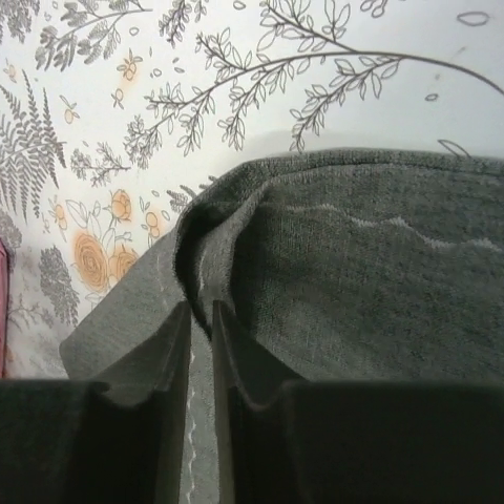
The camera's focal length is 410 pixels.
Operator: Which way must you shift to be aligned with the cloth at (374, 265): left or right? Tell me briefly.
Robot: The cloth at (374, 265) is positioned to the gripper's right.
